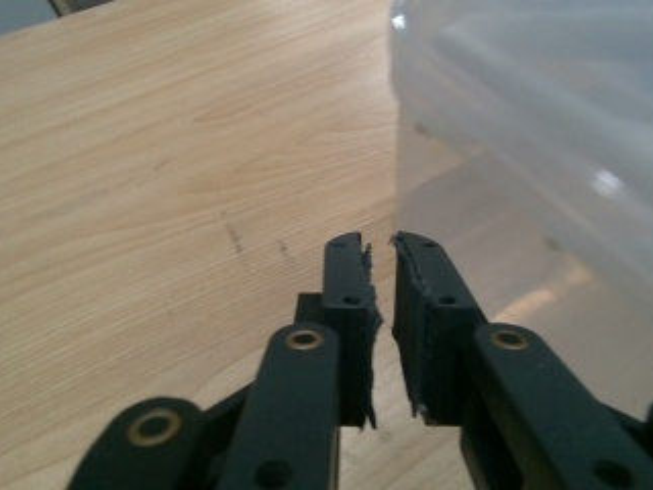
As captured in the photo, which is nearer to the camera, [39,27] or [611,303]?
[611,303]

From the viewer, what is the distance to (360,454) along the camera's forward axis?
177mm

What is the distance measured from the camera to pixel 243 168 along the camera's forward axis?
10.42 inches

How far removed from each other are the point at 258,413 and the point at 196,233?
0.194 m

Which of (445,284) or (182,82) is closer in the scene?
(445,284)

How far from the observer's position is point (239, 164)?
0.267 metres

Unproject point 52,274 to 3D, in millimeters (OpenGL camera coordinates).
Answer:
(-144, -16, -233)

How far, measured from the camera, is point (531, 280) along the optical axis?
0.210 meters

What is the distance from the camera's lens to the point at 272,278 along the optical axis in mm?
223

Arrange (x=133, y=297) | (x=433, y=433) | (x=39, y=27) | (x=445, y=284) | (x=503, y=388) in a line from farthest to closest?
(x=39, y=27)
(x=133, y=297)
(x=433, y=433)
(x=445, y=284)
(x=503, y=388)

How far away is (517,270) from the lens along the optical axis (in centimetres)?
21.4

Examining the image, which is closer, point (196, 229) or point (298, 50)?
point (196, 229)

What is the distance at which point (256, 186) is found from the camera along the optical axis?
25.7 cm

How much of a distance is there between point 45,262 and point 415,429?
0.676ft

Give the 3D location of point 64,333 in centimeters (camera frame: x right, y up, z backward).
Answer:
(-12.6, -4.3, -21.4)

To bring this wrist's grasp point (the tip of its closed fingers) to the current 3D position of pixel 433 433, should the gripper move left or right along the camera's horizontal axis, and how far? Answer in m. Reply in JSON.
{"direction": "right", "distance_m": 0.032}

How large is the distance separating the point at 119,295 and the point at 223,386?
0.075 meters

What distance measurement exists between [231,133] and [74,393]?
168 mm

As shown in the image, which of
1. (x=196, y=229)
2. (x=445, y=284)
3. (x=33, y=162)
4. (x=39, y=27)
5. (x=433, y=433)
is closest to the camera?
(x=445, y=284)

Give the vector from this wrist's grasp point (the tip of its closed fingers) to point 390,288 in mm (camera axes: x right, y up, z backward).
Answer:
(20, -14, -103)

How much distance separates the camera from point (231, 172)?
0.264m

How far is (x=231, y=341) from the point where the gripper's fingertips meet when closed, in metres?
0.115

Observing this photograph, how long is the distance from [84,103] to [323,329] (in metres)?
0.305

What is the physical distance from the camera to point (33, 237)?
24.7 cm

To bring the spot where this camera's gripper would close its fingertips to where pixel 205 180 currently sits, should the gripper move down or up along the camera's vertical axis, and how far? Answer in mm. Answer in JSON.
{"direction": "up", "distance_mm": 45}

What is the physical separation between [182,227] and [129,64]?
0.164 meters

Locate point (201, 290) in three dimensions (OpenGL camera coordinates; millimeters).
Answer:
(-63, -23, -222)
